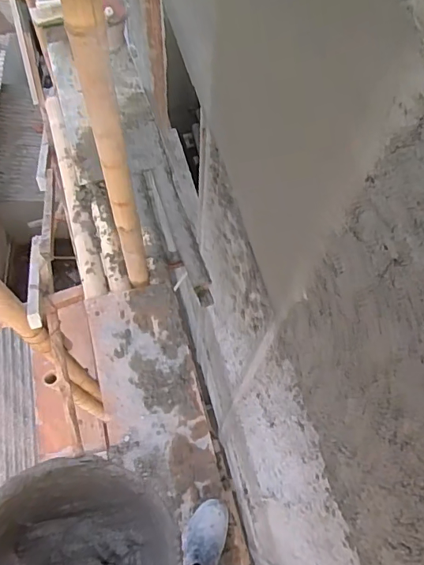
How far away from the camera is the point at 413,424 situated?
2.780ft

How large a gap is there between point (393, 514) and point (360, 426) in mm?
193

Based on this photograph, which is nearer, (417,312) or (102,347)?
(417,312)

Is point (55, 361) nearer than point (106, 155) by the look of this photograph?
No

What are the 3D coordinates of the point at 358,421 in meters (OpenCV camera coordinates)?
(0.348, 0.330, 1.083)

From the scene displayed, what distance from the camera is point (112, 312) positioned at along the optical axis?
1434mm

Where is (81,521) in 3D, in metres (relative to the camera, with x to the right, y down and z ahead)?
(-0.186, 0.341, 0.654)

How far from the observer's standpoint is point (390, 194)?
2.442ft

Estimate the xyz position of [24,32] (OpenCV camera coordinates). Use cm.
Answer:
(-98.4, -130.8, 240.5)

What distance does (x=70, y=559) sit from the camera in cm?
64.0

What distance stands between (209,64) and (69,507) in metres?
1.530

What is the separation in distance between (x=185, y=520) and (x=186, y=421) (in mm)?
253

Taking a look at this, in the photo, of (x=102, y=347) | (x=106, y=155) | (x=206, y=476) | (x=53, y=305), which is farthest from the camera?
(x=53, y=305)

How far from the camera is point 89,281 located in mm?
1523

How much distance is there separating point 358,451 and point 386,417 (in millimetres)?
232

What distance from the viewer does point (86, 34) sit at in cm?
72.9

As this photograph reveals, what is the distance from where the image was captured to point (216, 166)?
6.211 feet

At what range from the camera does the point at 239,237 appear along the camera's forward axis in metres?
1.847

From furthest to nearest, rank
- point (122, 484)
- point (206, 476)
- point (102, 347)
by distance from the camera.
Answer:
point (102, 347) → point (206, 476) → point (122, 484)

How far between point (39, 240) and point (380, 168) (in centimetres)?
138.1

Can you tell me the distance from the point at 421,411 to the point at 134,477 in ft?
1.687

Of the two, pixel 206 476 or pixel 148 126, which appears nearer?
pixel 206 476

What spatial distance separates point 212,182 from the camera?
2.024 meters
